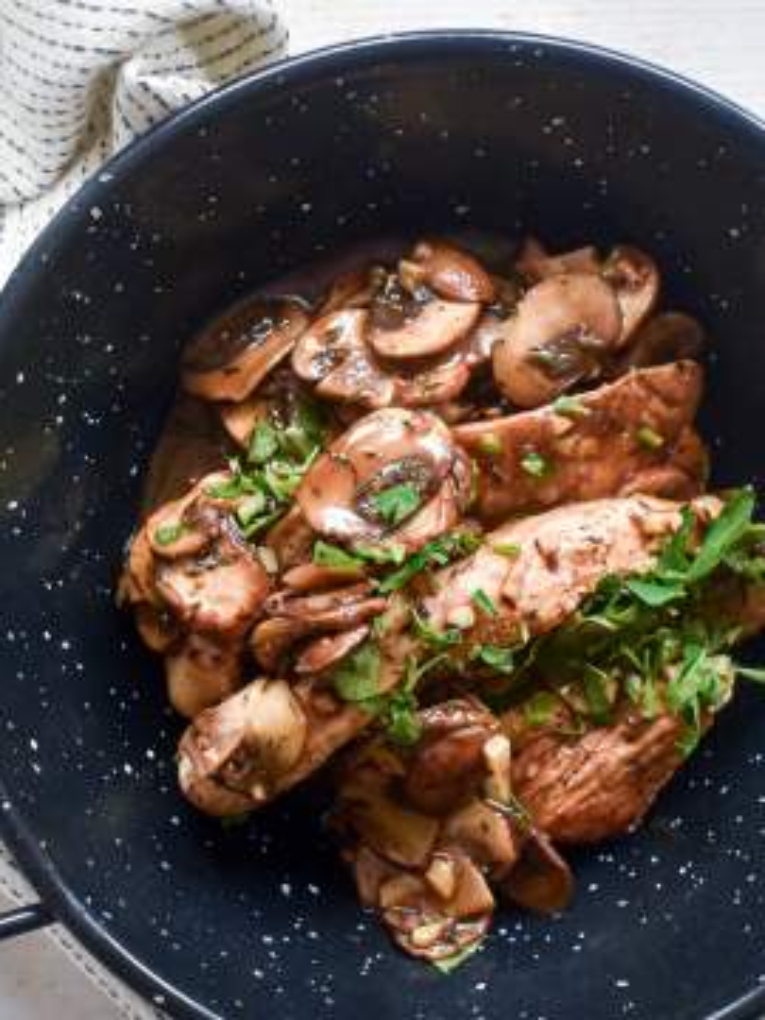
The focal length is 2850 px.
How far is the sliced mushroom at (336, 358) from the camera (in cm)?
66.8
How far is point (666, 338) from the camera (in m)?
0.680
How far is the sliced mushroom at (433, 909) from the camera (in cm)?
65.7
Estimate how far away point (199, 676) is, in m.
0.653
